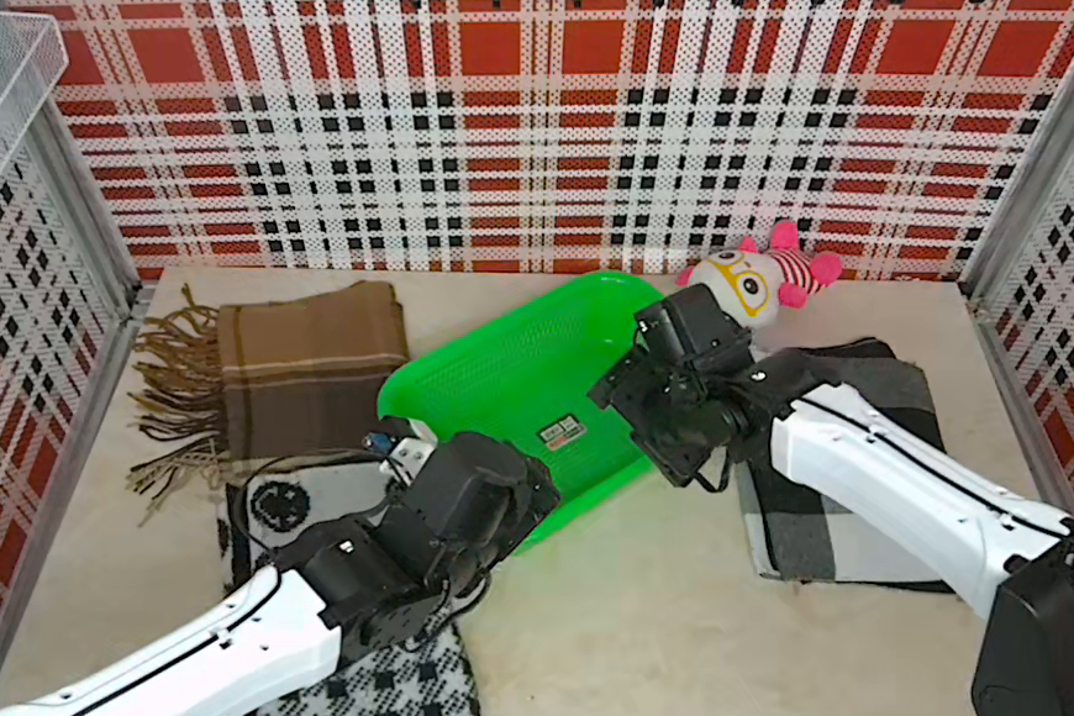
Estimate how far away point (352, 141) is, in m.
1.117
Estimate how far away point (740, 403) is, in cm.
62.7
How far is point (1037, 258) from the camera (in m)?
1.159
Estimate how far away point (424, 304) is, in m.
1.233
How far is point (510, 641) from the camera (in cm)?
91.8
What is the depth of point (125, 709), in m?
0.458
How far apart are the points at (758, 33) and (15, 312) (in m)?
0.893
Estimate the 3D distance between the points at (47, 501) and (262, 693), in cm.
70.8
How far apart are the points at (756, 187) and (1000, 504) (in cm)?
74.4
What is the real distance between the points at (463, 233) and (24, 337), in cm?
55.7
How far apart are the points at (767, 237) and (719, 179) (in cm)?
12.9
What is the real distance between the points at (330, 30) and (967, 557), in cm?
81.8
